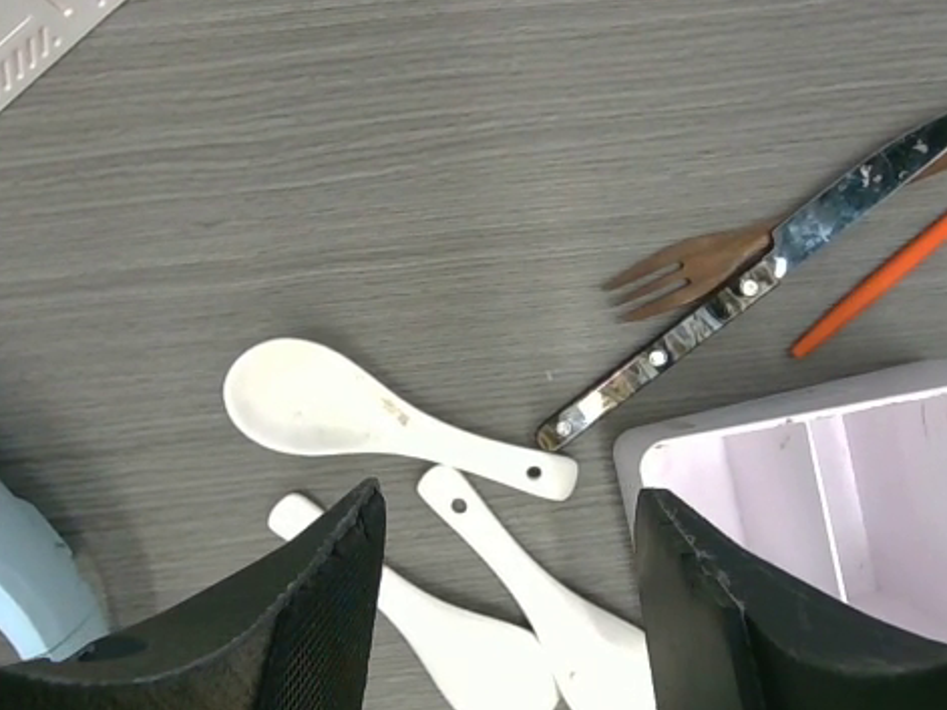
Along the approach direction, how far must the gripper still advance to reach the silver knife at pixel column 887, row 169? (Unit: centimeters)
18.8 centimeters
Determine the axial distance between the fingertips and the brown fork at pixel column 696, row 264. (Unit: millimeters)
163 millimeters
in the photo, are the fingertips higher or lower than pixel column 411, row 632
higher
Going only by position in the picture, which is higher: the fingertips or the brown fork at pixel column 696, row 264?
the brown fork at pixel column 696, row 264
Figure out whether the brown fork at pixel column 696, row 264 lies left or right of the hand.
right
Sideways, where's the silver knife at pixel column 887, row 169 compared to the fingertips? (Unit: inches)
right 5.7 inches
